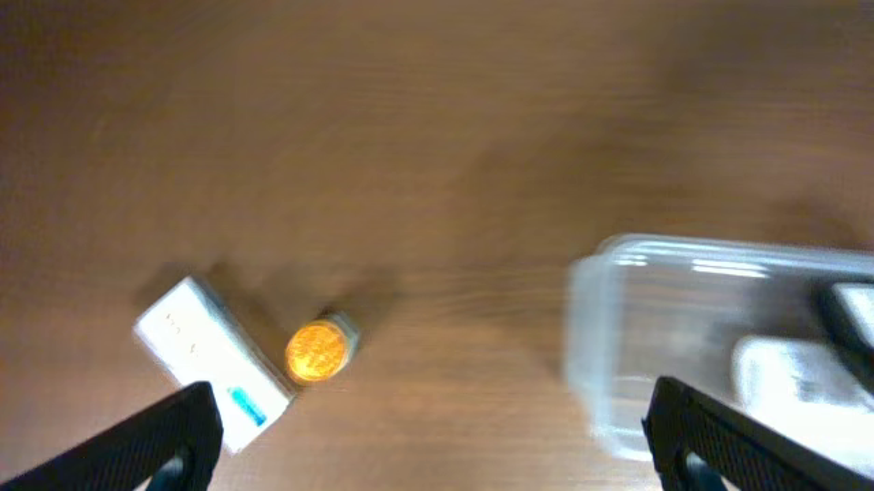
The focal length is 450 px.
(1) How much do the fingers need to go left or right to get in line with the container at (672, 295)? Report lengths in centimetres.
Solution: right by 19.3 centimetres
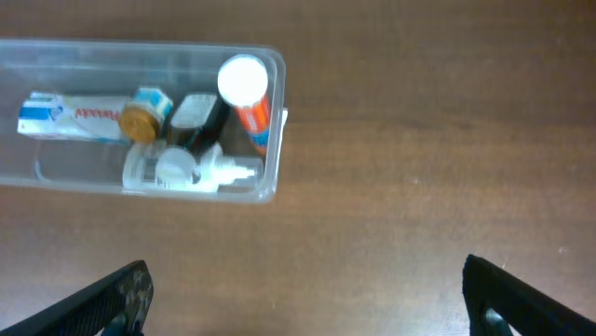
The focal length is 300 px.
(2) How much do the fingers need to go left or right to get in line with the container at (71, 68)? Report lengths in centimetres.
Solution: left by 23.2 centimetres
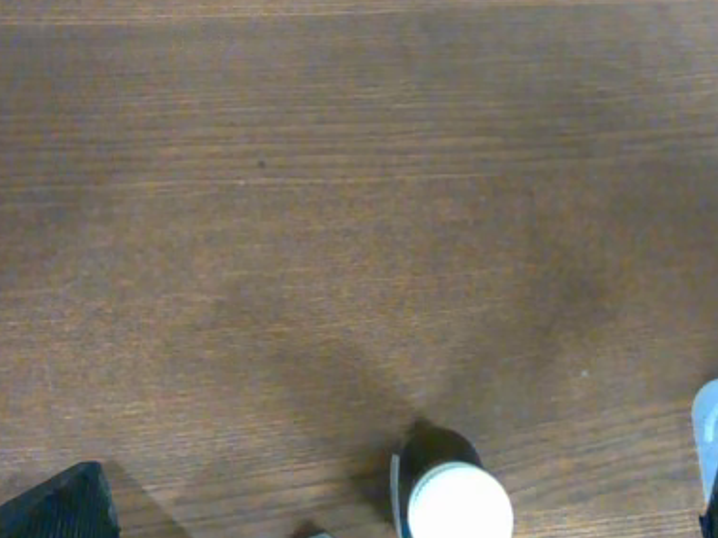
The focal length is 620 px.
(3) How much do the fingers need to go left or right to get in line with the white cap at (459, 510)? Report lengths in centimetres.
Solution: right by 1.4 centimetres
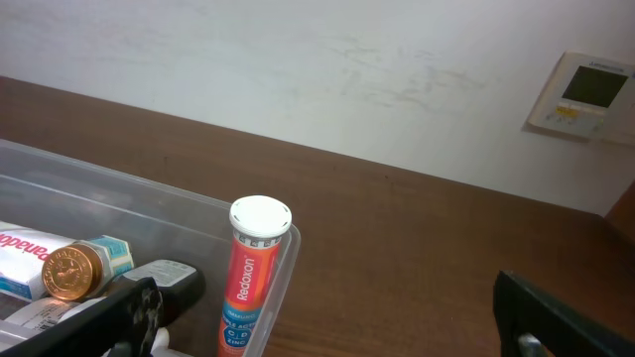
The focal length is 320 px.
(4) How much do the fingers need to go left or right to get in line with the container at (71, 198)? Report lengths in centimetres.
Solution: left by 20.7 centimetres
